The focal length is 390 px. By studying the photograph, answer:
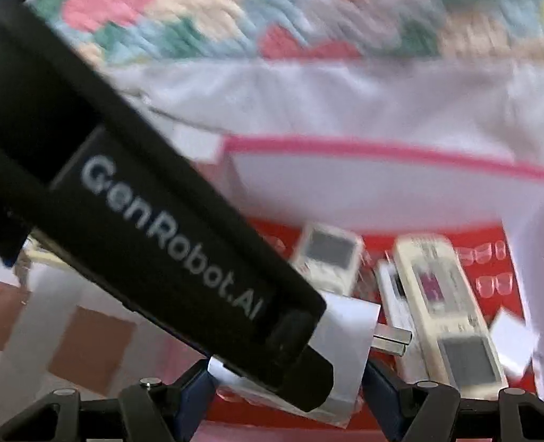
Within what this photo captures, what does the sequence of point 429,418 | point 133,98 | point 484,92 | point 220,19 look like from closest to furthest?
point 429,418 < point 484,92 < point 220,19 < point 133,98

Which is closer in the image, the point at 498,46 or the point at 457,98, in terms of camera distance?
the point at 498,46

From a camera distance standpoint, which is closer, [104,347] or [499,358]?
[499,358]

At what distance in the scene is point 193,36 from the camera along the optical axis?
15.51 inches

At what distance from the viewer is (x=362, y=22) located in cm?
30.3

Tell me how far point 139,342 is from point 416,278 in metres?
0.23

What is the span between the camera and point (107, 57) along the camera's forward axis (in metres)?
0.43

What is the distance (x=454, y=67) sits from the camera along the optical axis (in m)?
0.31

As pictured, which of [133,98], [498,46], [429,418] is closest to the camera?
[429,418]

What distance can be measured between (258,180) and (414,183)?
0.12 metres

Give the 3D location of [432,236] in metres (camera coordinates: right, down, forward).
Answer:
(0.145, 0.011, 0.339)

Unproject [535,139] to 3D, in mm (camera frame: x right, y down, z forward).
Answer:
(247, -86, 312)

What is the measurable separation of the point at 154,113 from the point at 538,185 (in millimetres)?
429

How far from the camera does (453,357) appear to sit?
0.23m

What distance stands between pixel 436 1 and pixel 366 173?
0.512ft

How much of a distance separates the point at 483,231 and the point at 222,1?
0.34 m

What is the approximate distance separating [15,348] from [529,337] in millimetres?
440

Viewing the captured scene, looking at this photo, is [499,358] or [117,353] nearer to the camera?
[499,358]

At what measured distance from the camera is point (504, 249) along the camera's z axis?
309 millimetres

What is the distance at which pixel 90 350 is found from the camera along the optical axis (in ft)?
0.98

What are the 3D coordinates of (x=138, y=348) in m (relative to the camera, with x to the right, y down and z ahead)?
(-0.111, 0.102, 0.301)

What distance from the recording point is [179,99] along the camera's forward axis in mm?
438

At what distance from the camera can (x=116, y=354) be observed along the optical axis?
0.30 m
